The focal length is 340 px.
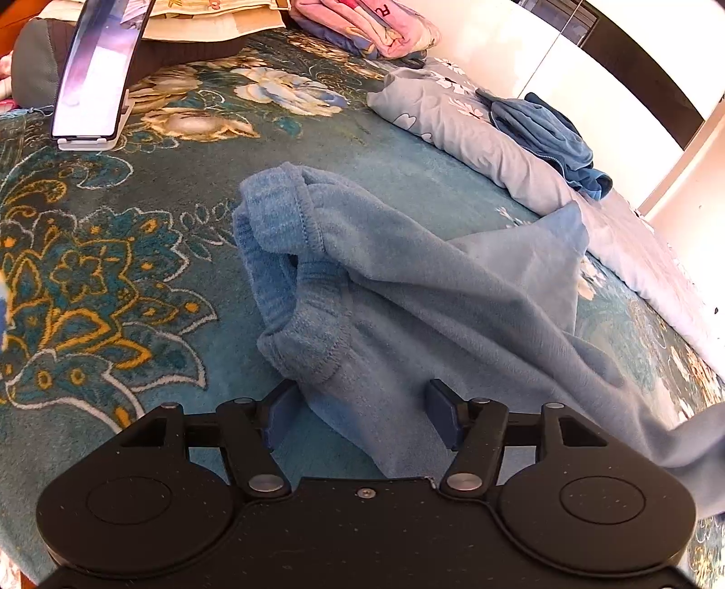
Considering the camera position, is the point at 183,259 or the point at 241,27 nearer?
the point at 183,259

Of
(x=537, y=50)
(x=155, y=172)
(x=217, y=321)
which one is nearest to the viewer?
(x=217, y=321)

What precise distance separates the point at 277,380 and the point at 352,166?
0.868 feet

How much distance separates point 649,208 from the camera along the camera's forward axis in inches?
101.59

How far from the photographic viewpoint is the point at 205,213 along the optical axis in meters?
0.217

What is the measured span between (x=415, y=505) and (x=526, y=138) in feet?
2.375

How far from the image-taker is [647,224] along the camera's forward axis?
1.194 metres

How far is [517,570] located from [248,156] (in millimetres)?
337

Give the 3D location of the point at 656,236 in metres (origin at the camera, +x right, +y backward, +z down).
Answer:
(1.328, -1.116, -0.306)

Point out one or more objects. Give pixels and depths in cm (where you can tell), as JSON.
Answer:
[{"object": "bed", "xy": [135, 281], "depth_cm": 15.9}, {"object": "darker blue garment", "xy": [548, 135], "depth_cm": 55.2}, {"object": "phone", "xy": [97, 73]}, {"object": "pale blue quilt", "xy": [471, 135], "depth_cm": 45.8}, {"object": "light blue fleece garment", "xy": [408, 295], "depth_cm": 14.2}]

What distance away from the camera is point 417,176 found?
395 mm

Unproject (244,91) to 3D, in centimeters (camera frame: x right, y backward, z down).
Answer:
(-17.4, -38.7, -29.7)

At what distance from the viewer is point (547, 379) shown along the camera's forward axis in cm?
14.4

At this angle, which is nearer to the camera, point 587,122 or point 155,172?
point 155,172

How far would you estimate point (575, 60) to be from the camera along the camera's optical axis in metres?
1.171

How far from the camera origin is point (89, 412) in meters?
0.107

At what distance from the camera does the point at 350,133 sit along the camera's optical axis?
0.406 m

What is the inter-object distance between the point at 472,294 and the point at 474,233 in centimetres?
24.6
